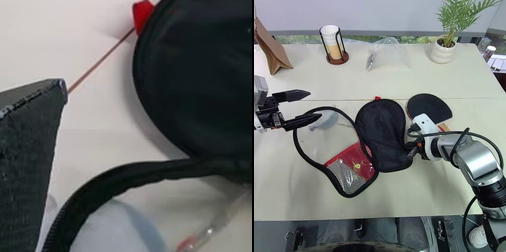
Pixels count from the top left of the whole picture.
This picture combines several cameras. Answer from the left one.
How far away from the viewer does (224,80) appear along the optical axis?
0.284 metres

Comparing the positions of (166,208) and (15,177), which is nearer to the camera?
(15,177)

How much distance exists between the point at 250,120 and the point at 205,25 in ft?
0.258

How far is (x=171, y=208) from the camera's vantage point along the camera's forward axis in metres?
0.249

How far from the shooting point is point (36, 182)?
0.090m

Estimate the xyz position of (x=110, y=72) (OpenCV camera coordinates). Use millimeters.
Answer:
(-9, -32, 310)

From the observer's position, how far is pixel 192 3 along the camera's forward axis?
327 millimetres

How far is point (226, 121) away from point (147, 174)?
7.4cm

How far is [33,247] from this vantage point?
0.293 feet

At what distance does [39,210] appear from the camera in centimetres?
9.2

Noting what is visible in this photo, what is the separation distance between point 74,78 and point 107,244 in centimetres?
10.8

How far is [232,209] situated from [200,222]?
0.055 ft

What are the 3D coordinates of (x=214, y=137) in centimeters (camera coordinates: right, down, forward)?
(4.5, 0.6, 26.2)

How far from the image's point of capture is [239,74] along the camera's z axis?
0.935 feet

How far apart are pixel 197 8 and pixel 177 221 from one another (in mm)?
145

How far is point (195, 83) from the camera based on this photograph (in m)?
0.287

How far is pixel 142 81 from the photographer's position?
29.1 cm

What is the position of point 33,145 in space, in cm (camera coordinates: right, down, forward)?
(-1.5, 0.3, 8.8)

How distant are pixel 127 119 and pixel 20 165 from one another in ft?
0.666
